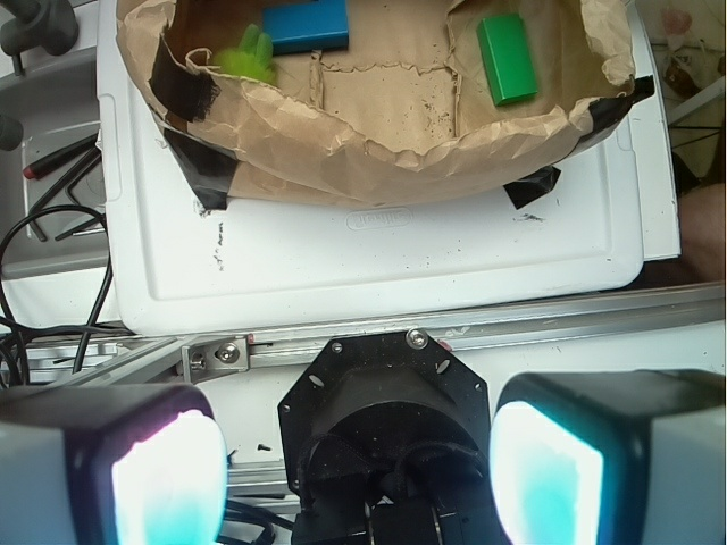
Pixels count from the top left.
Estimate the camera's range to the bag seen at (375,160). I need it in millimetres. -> 165 millimetres from the camera.
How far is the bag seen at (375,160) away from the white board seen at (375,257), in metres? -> Roughly 0.132 metres.
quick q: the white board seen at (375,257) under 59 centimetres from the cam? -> Yep.
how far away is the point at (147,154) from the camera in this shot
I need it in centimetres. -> Roughly 29.2 centimetres.
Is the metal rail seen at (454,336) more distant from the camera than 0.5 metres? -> Nope.
